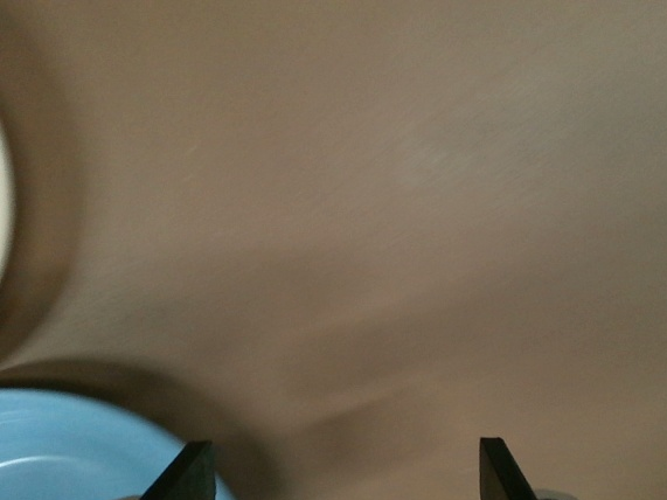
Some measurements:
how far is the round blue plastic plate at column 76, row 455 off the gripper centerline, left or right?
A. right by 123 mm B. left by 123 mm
B. left by 123 mm
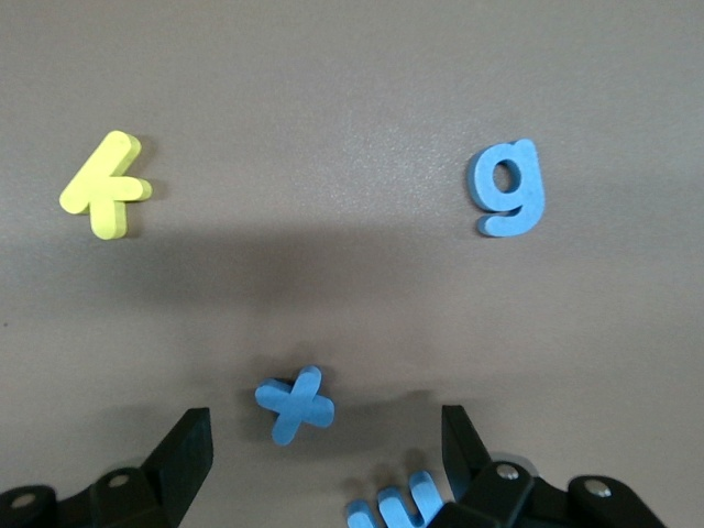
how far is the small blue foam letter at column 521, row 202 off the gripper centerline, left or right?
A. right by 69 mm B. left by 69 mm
A. right by 69 mm
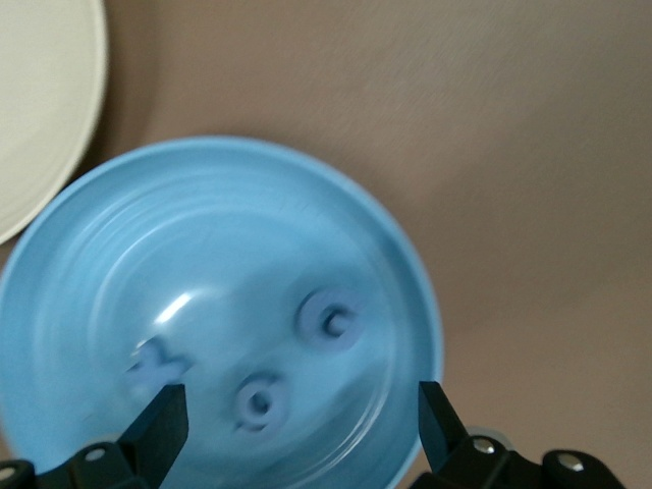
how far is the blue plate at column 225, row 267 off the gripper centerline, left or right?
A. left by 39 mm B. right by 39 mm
A. left by 39 mm
